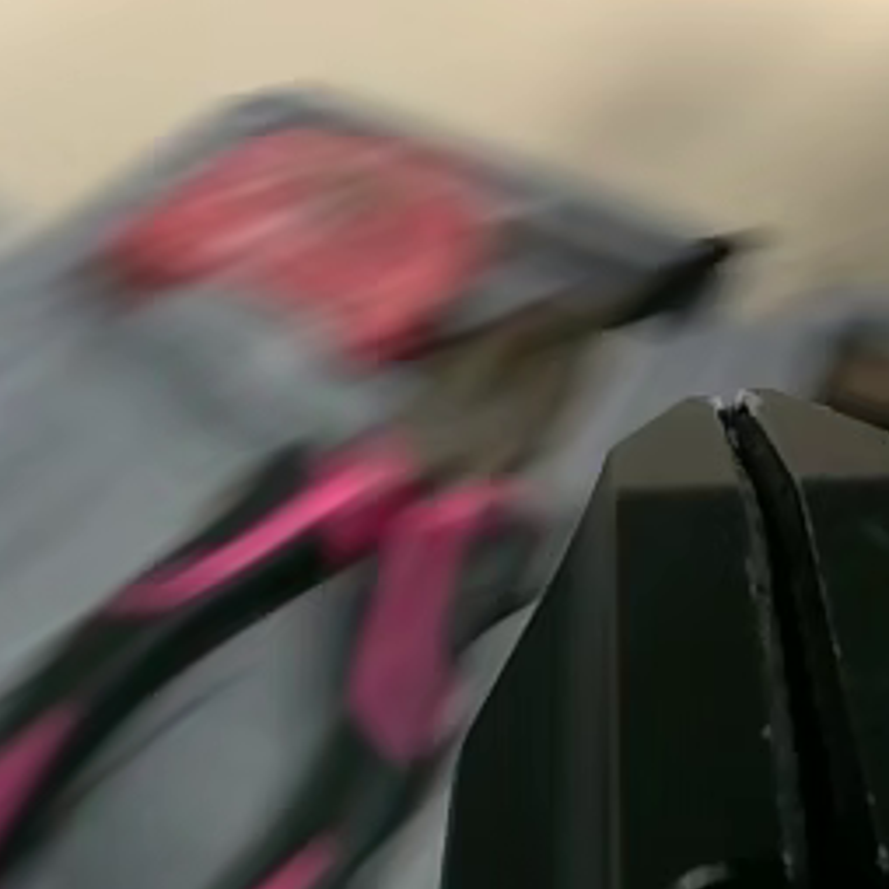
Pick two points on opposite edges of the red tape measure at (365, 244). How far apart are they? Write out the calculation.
Actual size ≈ 6.2 cm
Endpoints: (181, 184), (470, 279)
Size in the image = √((470 − 181)² + (279 − 184)²) = 304 px
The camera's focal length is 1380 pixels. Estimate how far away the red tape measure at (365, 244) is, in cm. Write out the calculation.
Depth = focal length × actual size / size in the image = 1380 × 6.2 / 304 = 28.1 cm
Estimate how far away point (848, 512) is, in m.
0.07
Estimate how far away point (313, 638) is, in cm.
19.9
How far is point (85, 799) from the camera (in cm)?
17.8
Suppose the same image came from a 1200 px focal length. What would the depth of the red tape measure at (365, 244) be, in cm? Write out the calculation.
Depth = focal length × actual size / size in the image = 1200 × 6.2 / 304 = 24.5 cm
